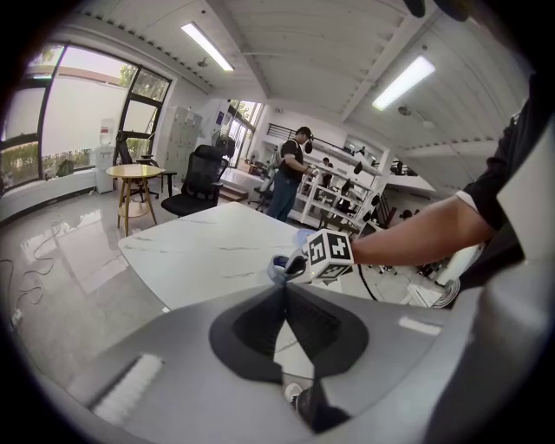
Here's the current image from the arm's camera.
Need the closer of the surface at (349,194) and the surface at (168,249) to the camera. surface at (168,249)
Depth ordering question: the surface at (192,192) in front of the surface at (257,283) relative to the camera? Reply YES or NO. NO
The worktop @ (199,252) — depth? [cm] 35.9
What's the camera's distance to the surface at (194,122)? [cm] 250.3
What distance is there between the surface at (257,283) and the worktop @ (199,252)? [cm] 20.3
Quick one: depth of the surface at (169,279)? [cm] 24.0
In this image, is the surface at (349,159) over 600 cm away from the camera? Reply YES or NO. NO
